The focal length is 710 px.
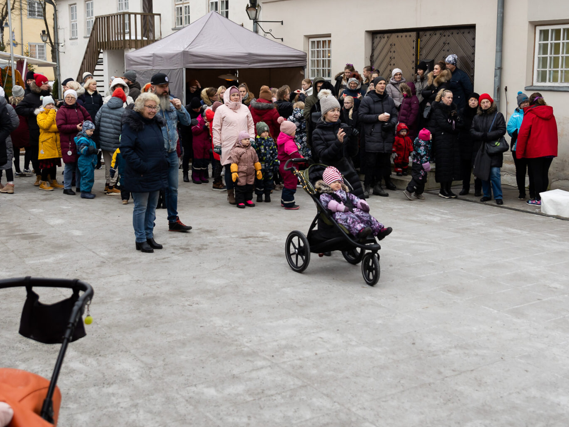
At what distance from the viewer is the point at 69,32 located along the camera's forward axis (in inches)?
1178

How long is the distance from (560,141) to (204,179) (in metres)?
6.45

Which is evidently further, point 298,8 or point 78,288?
point 298,8

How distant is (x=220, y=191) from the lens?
1259 cm

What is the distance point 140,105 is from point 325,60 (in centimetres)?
1022

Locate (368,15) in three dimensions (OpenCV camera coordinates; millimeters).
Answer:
(1852, -4365, 15453)

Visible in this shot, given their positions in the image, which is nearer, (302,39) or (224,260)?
(224,260)

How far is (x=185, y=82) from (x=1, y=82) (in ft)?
26.6

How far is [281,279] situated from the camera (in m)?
7.02

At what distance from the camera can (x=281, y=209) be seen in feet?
36.1

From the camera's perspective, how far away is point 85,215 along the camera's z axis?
33.3 feet

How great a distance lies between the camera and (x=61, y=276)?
7.27 meters

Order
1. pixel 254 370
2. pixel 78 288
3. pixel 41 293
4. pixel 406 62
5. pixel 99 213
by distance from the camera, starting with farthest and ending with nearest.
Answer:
pixel 406 62 → pixel 99 213 → pixel 41 293 → pixel 254 370 → pixel 78 288

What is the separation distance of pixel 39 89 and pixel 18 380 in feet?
36.3

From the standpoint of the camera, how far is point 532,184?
37.5 ft

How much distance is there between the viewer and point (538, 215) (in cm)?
1057

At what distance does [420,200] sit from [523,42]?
11.4ft

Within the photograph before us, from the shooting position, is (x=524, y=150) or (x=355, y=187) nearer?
(x=355, y=187)

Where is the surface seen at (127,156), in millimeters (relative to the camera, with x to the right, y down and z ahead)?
(-1748, -634, 7877)

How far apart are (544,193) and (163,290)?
21.2 feet

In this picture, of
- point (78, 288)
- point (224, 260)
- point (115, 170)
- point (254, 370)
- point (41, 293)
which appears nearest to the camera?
point (78, 288)

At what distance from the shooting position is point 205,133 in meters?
13.0

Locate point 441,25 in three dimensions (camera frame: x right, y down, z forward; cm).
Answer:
(311, -372, 1387)
